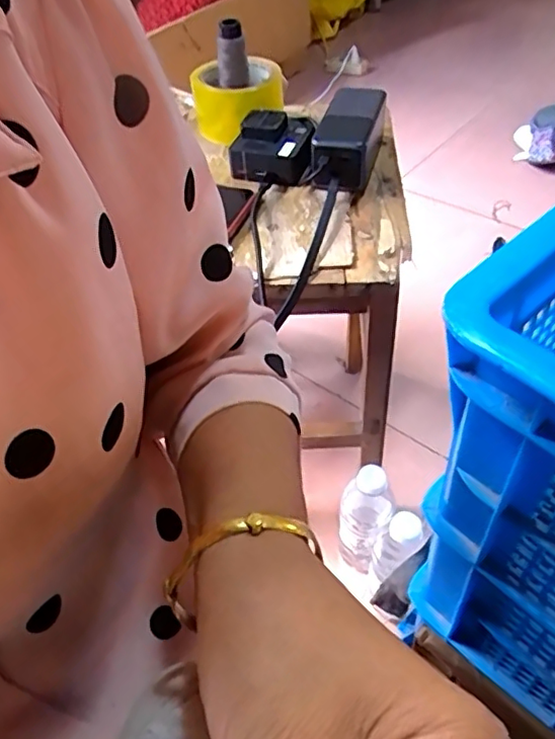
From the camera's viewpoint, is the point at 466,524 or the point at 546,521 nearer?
the point at 546,521

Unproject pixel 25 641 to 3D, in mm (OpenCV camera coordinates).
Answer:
(-110, 119, 254)

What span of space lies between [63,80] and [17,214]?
5.1cm

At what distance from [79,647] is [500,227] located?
1185 mm

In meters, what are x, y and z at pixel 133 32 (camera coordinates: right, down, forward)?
(-0.050, -0.117, 0.203)

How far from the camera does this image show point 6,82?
0.546 feet

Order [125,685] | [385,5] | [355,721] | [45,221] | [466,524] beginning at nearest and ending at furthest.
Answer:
[355,721] < [45,221] < [125,685] < [466,524] < [385,5]

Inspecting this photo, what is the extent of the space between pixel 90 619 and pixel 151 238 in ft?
0.585

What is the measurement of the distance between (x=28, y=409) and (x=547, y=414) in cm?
24.5

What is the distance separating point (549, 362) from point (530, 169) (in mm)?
1239

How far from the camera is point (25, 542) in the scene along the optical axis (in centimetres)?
21.7

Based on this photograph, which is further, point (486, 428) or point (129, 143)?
point (486, 428)

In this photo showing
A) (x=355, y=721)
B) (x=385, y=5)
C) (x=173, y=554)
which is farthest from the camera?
(x=385, y=5)

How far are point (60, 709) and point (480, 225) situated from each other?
3.967ft

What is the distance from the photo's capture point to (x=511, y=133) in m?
1.481

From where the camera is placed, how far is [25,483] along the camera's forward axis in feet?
0.684

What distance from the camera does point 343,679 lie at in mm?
142

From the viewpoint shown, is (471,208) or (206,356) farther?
(471,208)

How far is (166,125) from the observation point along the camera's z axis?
22.1cm

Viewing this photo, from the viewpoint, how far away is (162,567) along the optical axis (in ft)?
1.080

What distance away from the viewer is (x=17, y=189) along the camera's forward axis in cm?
17.3

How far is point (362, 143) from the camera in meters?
0.536

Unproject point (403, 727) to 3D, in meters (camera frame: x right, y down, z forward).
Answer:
(0.029, 0.083, 0.135)
